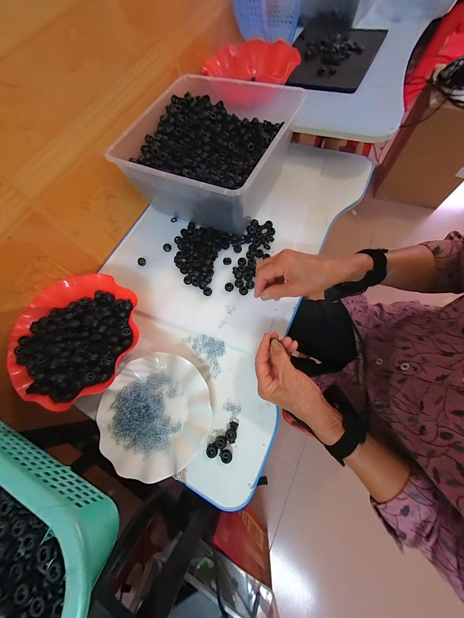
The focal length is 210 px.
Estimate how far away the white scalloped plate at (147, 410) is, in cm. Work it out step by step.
Edge pixels: (153, 353), (153, 483)
Actual span ≈ 21.7 cm
Span in pixels = 483 − 353 = 130 px
Depth = focal length × actual span / span in pixels = 210 × 21.7 / 130 = 35.1 cm
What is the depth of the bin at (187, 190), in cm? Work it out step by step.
Edge pixels: (113, 142), (268, 193)
Actual span ≈ 35.6 cm
Span in pixels = √((268 − 113)² + (193 − 142)²) = 163 px
Depth = focal length × actual span / span in pixels = 210 × 35.6 / 163 = 45.9 cm
